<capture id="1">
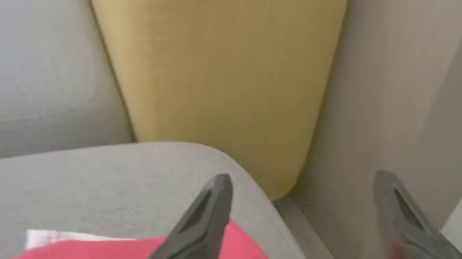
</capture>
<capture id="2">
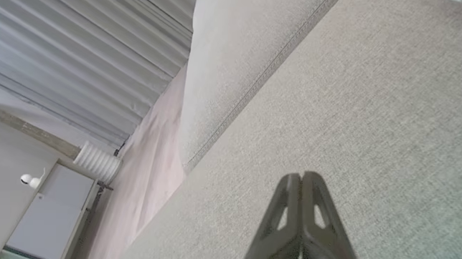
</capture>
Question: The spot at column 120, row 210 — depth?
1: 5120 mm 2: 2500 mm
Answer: 2

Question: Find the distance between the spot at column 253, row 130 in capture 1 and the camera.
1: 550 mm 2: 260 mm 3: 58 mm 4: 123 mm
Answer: 1

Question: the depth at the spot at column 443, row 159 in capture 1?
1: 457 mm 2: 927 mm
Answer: 1

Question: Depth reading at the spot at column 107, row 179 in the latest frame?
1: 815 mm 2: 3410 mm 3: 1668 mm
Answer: 2

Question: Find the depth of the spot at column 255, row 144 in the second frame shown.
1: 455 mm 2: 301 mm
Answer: 2

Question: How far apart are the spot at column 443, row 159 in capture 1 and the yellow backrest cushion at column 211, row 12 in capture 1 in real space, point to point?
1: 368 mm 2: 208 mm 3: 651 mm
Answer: 1

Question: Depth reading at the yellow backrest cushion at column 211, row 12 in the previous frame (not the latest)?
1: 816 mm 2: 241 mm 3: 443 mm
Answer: 3

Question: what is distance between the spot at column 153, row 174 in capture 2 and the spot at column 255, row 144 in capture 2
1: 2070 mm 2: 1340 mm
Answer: 1

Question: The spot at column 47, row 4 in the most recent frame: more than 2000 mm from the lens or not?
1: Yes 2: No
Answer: 1

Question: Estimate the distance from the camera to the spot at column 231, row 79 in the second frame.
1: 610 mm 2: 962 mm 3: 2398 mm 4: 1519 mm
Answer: 1

